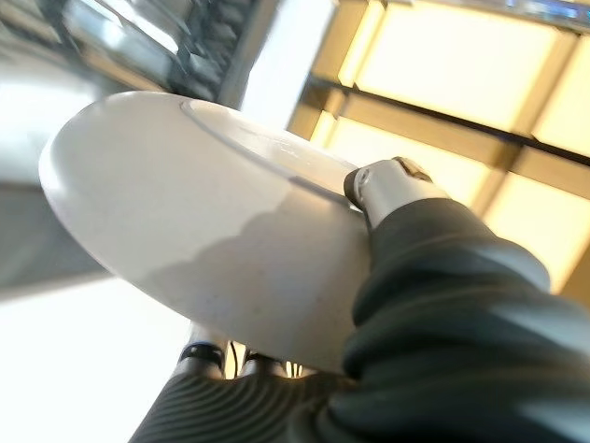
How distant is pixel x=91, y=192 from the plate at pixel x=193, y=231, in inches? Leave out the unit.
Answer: 1.3
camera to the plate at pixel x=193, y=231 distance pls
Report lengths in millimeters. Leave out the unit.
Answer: 84
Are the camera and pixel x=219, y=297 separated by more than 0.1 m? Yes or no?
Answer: No.
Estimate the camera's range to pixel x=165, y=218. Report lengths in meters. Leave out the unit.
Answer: 0.085
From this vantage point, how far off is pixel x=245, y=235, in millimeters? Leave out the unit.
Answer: 85
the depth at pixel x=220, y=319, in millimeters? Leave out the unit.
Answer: 78
